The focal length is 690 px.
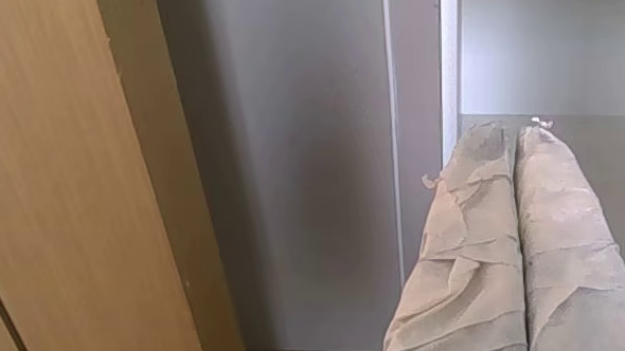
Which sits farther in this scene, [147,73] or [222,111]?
[222,111]

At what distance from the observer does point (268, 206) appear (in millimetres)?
766

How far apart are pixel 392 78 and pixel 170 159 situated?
33.2cm

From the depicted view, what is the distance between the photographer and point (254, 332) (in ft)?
2.945

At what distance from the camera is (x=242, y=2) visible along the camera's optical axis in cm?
61.1

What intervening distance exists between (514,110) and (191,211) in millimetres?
1022

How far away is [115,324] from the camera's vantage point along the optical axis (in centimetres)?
40.5

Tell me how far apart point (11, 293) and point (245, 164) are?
1.114 feet

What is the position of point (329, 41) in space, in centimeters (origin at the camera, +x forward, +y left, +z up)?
(62.3, -1.9, 11.9)

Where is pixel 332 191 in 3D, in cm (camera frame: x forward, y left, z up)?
(73.5, -2.4, -1.7)

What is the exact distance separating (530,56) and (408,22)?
704 millimetres

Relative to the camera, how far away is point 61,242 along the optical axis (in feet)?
1.231

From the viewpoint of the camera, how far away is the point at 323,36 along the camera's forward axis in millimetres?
621

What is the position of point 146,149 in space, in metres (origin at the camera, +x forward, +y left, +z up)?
(0.320, 0.070, 0.011)

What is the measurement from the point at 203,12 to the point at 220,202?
0.228 m

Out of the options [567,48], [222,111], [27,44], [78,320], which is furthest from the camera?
[567,48]

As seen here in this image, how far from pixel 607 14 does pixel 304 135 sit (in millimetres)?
730

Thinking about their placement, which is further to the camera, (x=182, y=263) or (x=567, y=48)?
(x=567, y=48)

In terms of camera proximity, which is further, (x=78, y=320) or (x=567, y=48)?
(x=567, y=48)

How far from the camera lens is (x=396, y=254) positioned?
77.9 centimetres

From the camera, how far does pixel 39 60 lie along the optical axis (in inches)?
12.00

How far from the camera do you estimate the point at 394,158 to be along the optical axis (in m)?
0.688

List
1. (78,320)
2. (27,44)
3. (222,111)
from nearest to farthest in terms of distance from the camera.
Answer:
(27,44), (78,320), (222,111)
